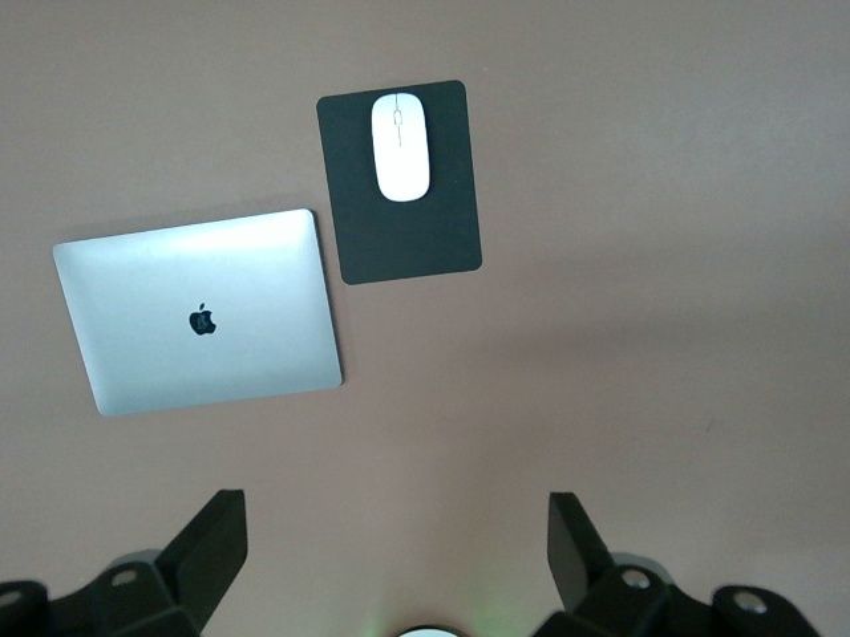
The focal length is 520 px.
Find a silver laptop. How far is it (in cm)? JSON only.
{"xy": [205, 312], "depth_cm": 60.1}
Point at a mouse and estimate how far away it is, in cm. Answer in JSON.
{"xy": [400, 133], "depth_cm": 54.9}
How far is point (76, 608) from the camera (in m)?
0.101
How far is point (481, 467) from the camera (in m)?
0.652
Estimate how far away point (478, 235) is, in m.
0.592
